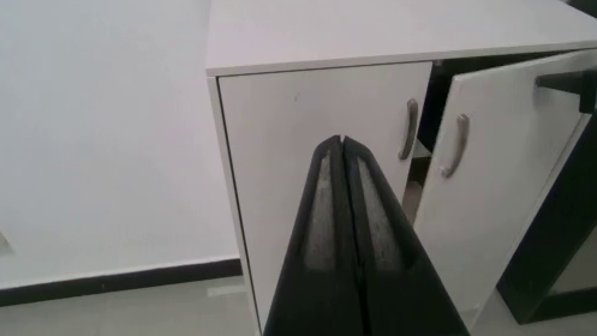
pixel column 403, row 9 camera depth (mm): 487
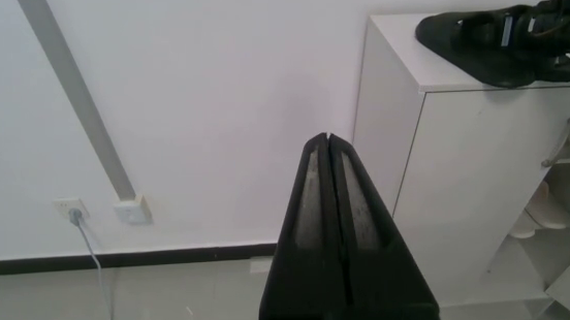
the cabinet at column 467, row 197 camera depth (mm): 491
